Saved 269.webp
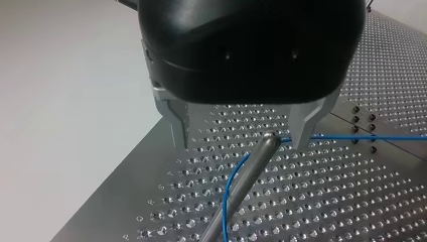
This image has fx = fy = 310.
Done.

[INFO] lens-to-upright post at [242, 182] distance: 20 centimetres
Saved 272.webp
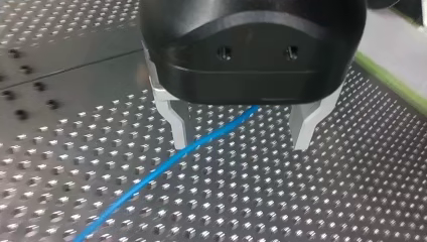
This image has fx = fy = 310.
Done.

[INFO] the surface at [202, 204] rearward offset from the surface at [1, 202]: 5 centimetres
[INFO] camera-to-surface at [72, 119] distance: 32 centimetres
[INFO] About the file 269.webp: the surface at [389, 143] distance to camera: 50 centimetres
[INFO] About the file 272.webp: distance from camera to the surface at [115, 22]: 45 centimetres
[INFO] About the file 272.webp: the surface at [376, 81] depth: 57 centimetres
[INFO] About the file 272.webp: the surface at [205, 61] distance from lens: 8 centimetres
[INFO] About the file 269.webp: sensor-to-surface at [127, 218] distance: 28 centimetres
